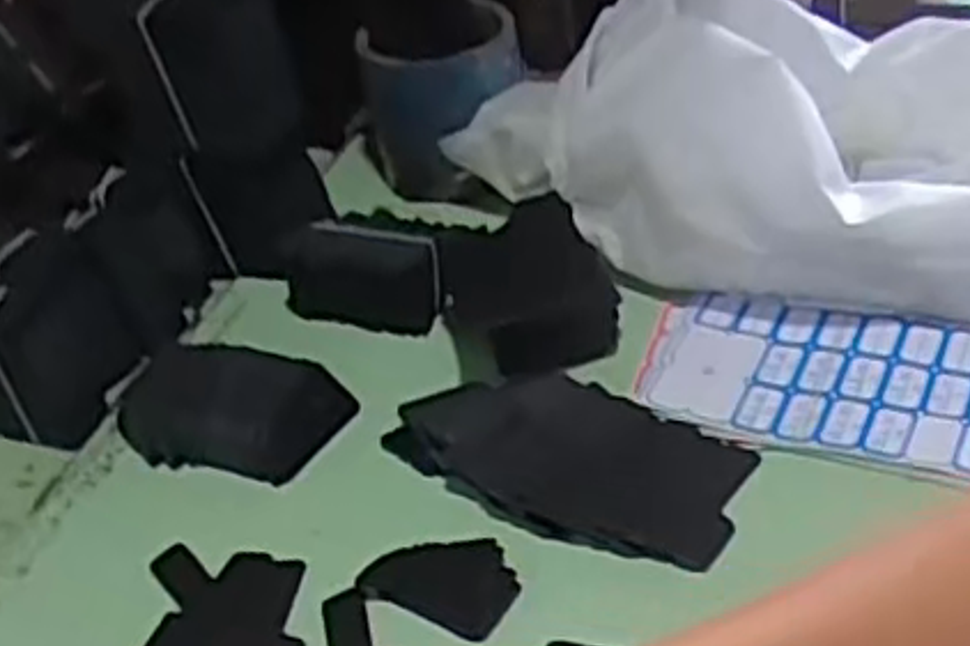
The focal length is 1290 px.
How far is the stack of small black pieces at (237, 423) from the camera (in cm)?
73.3
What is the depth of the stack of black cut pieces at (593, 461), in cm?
68.8
